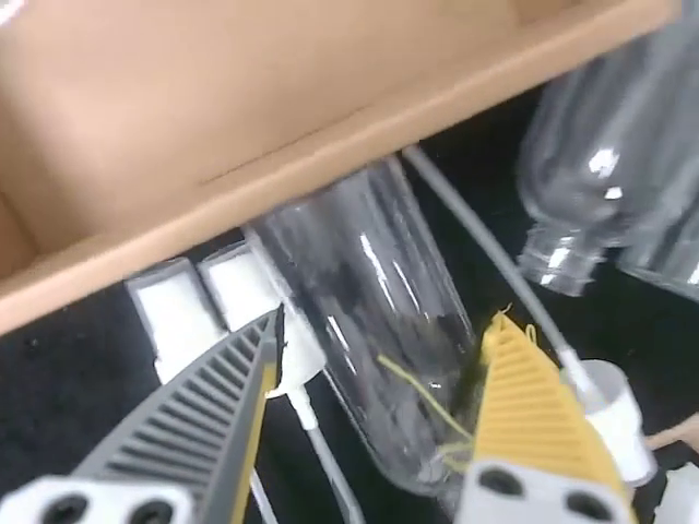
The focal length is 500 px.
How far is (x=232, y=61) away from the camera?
0.475 ft

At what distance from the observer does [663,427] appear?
179mm

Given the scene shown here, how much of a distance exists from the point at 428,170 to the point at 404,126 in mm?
52

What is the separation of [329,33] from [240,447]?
4.46 inches

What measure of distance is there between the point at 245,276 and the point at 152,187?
3.9 cm

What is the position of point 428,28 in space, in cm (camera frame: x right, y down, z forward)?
(2.7, -6.6, 14.5)

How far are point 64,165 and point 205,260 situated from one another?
5.0cm

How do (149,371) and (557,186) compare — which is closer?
(557,186)

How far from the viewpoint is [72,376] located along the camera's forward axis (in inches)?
6.31

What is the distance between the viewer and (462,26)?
14.5cm

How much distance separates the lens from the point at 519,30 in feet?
0.453

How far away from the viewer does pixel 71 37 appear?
14.1 centimetres

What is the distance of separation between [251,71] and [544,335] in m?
0.125

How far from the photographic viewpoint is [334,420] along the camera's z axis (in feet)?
0.553

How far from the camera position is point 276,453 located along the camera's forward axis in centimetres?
17.0

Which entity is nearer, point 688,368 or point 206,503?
point 206,503

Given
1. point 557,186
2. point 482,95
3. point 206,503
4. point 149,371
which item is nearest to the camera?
point 206,503

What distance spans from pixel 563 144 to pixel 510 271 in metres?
0.048

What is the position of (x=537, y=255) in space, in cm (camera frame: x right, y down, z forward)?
(5.5, 0.0, 13.5)

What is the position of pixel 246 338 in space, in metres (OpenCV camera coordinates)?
(-0.021, 0.020, 0.117)

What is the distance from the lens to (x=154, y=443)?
0.280ft

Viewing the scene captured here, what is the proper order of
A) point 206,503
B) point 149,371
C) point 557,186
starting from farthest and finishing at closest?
1. point 149,371
2. point 557,186
3. point 206,503

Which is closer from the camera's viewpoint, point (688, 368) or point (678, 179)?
point (678, 179)
